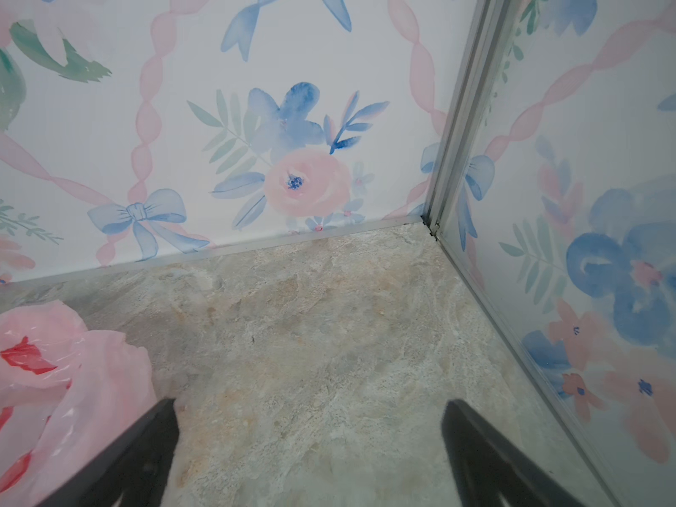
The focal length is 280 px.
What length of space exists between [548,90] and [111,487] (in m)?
0.443

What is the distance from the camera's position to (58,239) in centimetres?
41.3

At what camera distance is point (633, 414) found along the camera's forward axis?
30.2cm

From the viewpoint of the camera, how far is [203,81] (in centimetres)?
33.9

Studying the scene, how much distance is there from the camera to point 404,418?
0.312 meters

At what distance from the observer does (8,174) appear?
13.39 inches

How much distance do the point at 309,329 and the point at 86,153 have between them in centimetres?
37.3

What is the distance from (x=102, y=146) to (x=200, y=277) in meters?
0.211

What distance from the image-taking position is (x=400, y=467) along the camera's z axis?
0.928 feet

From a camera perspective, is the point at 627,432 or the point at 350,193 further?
the point at 350,193

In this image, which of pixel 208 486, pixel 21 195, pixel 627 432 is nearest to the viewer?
pixel 208 486

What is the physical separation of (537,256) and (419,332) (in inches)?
6.66

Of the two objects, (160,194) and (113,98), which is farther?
(160,194)

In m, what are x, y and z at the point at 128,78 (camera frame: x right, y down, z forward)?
(-0.249, -0.195, 0.316)

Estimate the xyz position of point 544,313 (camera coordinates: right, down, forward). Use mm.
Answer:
(252, 70, 379)

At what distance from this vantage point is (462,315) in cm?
39.7

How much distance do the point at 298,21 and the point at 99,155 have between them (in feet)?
1.007

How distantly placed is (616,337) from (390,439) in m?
0.240

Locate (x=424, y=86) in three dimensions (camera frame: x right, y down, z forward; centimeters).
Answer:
(11.8, -21.9, 41.2)

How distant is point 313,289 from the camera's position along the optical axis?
16.63 inches

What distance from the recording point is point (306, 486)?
268 mm

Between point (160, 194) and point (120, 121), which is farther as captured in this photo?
point (160, 194)

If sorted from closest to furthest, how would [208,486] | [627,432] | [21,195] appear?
[208,486] < [627,432] < [21,195]
